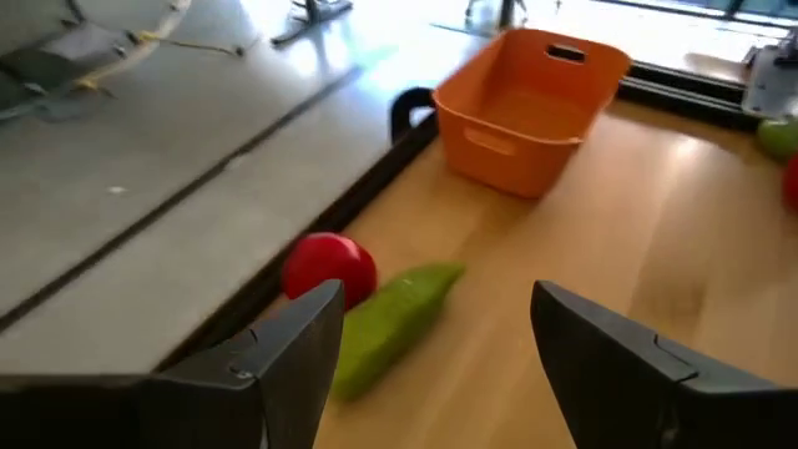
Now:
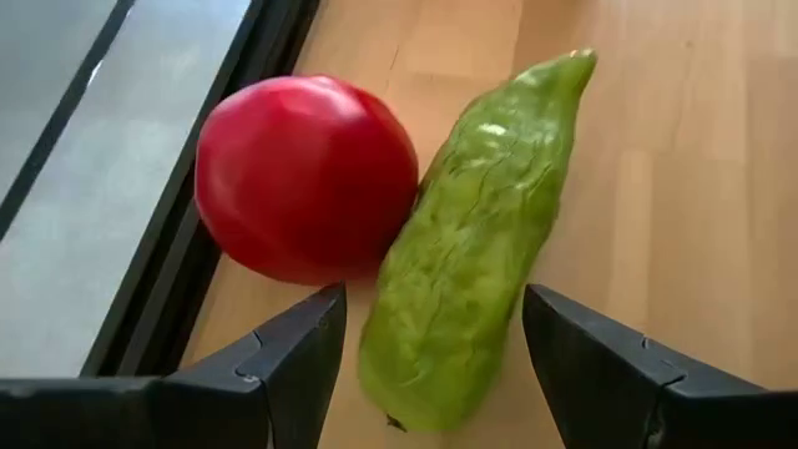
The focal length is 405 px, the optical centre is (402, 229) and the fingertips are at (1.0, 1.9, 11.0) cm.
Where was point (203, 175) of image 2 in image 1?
[288, 264]
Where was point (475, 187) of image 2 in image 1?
[388, 299]
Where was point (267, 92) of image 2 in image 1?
[327, 239]
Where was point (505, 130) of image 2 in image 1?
[411, 283]
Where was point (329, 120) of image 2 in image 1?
[346, 257]
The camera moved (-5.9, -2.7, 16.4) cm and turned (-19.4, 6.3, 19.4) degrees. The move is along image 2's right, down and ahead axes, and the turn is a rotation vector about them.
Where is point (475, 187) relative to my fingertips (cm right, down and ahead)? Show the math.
Same point in image 1: (388, 299)
Lens distortion: small
With the camera's turn undone = (388, 299) rotated by (19.4, -6.3, -19.4) degrees = (345, 171)
Disparity in x = 345 − 475 = -130 px
Pixels from centre = 345 − 402 = -57 px
Depth = (focal length × move right − pixels from centre × move ahead) / disparity = (405 × (-5.9) − (-57) × 16.4) / (-130) = (-2389.5 − (-934.8)) / (-130) = -1454.7 / (-130) = 11.2 cm
Right of the camera = (x − centre x) × depth / focal length = (475 − 402) × 11.2 / 405 = 2.0 cm
Down from the camera = (y − centre y) × depth / focal length = (187 − 229) × 11.2 / 405 = -1.2 cm
From the fingertips = (right, down, depth) − fingertips = (2.0, -1.2, 11.2) − (1.0, 1.9, 11.0) = (1.0, -3.1, 0.2) cm
Between the fingers? no
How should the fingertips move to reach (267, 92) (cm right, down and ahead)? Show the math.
Same point in image 1: (327, 239)
Lens distortion: small
With the camera's turn undone = (327, 239) rotated by (19.4, -6.3, -19.4) degrees = (260, 133)
Disparity in y = 133 − 92 = 41 px
Pixels from centre = 133 − 229 = -96 px
Depth = (focal length × move down − pixels from centre × move ahead) / disparity = (405 × (-2.7) − (-96) × 16.4) / 41 = (-1093.5 − (-1574.4)) / 41 = 480.9 / 41 = 11.7 cm
Right of the camera = (x − centre x) × depth / focal length = (267 − 402) × 11.7 / 405 = -3.9 cm
Down from the camera = (y − centre y) × depth / focal length = (92 − 229) × 11.7 / 405 = -4.0 cm
From the fingertips = (right, down, depth) − fingertips = (-3.9, -4.0, 11.7) − (1.0, 1.9, 11.0) = (-4.9, -5.9, 0.7) cm
Between the fingers? no
